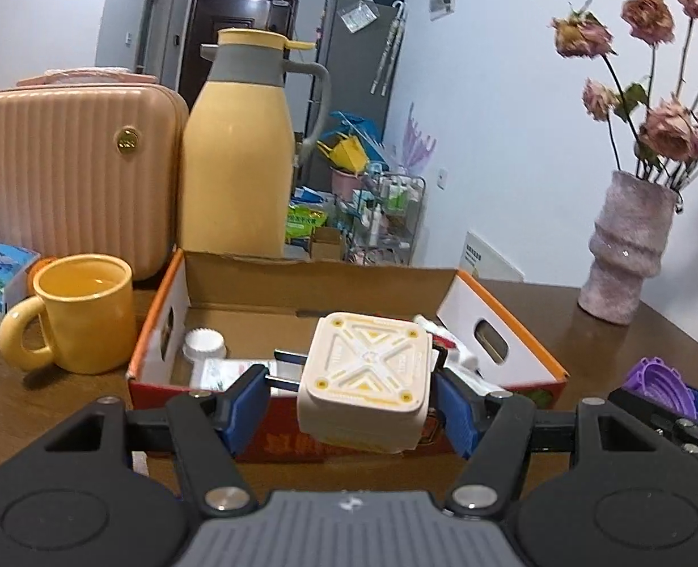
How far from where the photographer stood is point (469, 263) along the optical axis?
1.55 metres

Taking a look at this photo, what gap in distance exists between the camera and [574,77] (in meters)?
0.98

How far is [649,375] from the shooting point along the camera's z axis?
0.17m

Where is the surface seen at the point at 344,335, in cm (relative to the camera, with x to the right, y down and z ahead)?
(-0.2, 1.8, 14.5)

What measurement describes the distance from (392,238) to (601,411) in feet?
6.96

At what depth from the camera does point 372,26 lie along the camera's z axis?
2588 millimetres

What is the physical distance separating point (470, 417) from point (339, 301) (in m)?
0.39

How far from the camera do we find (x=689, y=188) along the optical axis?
0.62m

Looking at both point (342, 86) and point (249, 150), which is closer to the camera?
point (249, 150)

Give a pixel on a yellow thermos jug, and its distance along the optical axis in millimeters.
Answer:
[238, 147], 428 millimeters

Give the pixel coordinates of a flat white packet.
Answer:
[224,373]

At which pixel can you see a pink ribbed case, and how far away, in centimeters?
[71, 176], 38.9 centimeters

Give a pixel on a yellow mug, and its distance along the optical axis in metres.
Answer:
(76, 311), 0.289 metres

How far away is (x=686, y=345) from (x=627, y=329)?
13.5cm

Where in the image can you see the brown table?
[637, 345]

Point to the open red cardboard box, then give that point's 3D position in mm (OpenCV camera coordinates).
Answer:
[502, 345], at (151, 61, 397)

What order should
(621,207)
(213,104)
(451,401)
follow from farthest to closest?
(621,207)
(213,104)
(451,401)

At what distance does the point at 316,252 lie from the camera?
2.21 metres

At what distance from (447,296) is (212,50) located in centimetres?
40.3

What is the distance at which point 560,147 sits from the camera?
42.29 inches

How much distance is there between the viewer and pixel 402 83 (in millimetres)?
2573

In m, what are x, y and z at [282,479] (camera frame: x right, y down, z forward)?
(-0.046, 0.136, 0.268)

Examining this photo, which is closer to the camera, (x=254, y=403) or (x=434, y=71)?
(x=254, y=403)
